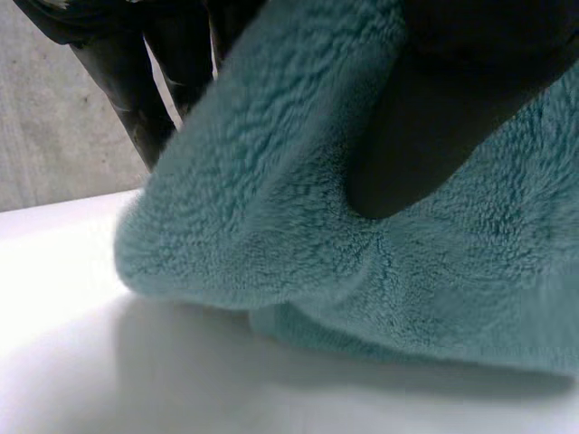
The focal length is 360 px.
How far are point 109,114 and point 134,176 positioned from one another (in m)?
0.11

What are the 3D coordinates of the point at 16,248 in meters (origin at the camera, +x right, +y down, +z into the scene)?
(-0.297, 0.031, 0.383)

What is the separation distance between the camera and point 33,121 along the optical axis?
1.664 ft

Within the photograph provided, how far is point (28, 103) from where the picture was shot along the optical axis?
50.0 centimetres

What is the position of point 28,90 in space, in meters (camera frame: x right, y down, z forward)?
(-0.370, -0.183, 0.497)

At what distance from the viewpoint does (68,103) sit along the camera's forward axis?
1.744ft

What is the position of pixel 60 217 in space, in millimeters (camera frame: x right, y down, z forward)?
(-313, -4, 480)

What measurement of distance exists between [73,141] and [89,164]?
0.131 ft

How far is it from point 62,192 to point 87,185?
0.04 meters

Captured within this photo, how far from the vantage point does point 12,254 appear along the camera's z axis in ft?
1.21

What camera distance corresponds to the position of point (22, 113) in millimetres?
497

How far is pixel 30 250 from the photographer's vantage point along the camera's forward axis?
1.241ft

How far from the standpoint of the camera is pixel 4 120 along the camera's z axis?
48.5 centimetres

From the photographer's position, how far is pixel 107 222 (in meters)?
0.46

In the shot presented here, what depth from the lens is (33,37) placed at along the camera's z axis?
489 millimetres
